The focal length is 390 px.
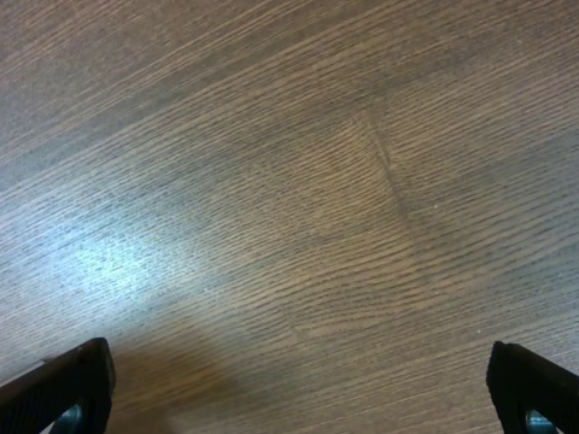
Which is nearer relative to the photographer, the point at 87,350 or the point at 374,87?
the point at 87,350

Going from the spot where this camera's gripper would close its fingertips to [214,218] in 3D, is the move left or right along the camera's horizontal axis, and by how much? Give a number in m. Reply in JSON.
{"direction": "left", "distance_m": 0.046}

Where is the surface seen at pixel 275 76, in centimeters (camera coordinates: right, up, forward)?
(-0.7, 7.2, 20.2)

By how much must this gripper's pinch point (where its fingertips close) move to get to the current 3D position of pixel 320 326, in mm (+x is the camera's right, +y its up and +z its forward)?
(11, -23, 113)

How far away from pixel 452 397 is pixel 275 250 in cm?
11.9

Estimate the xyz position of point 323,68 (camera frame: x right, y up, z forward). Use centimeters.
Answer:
(1.8, 7.5, 19.6)

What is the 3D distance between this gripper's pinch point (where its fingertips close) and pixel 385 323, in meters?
0.117

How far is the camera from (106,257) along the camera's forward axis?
0.754ft

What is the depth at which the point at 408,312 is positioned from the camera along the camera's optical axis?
19.8 cm

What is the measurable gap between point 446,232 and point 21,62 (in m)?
0.254

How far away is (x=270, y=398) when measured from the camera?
0.711 ft

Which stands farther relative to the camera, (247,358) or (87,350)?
(247,358)

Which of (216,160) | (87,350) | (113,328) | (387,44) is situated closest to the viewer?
(87,350)

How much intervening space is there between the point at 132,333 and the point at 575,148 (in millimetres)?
253

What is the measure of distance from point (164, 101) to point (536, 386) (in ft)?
0.676

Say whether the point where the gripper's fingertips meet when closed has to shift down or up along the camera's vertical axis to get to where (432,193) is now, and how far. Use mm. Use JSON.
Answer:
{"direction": "up", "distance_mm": 46}

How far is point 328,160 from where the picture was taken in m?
0.200

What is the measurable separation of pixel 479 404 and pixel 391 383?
0.148 ft

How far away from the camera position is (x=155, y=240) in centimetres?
22.3

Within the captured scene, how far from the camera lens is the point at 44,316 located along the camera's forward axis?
0.242 metres

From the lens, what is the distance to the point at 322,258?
0.670 ft

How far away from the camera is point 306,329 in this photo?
8.24 inches

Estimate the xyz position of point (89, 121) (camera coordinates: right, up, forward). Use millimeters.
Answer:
(-112, 54, 225)

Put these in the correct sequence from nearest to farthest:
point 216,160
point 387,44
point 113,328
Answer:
point 387,44 → point 216,160 → point 113,328

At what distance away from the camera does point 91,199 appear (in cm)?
22.9

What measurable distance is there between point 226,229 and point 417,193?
10.2 centimetres
